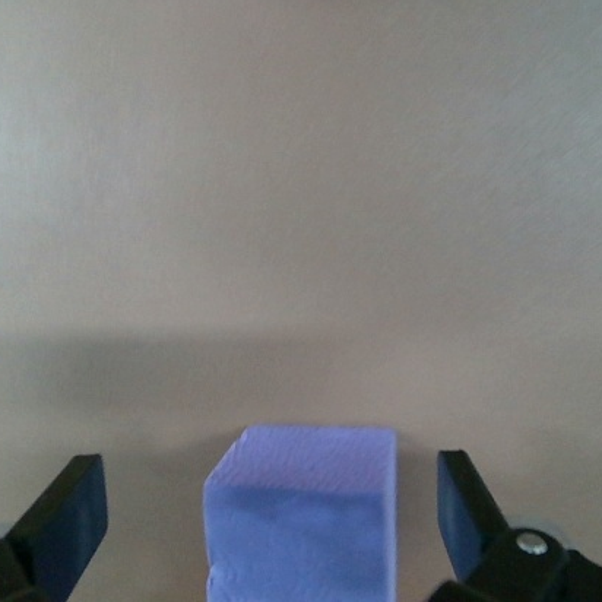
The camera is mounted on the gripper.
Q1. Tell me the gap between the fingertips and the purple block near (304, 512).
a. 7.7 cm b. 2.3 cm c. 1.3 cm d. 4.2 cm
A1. b.

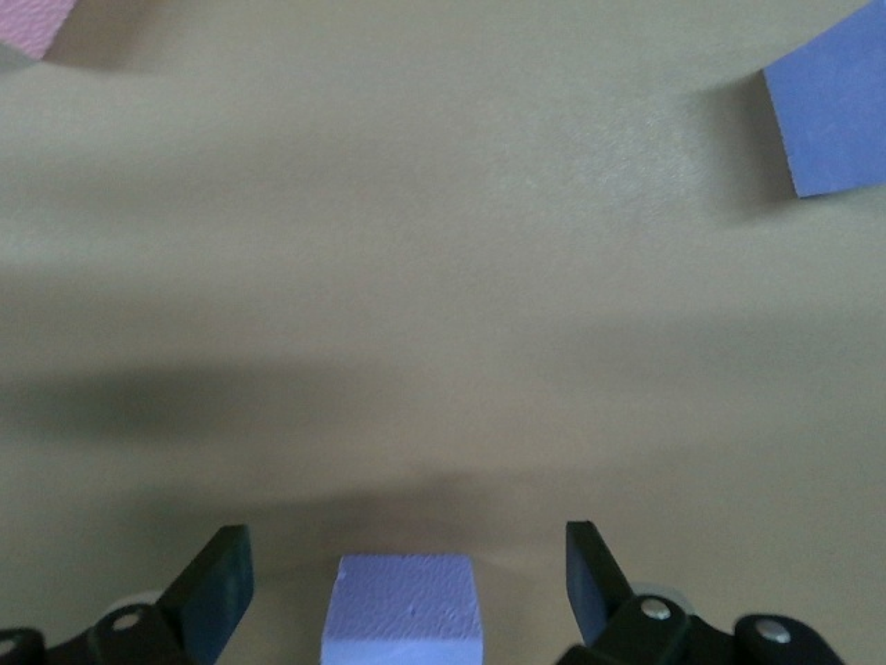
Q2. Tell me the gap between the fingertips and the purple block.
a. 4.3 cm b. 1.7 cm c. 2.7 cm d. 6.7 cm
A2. d.

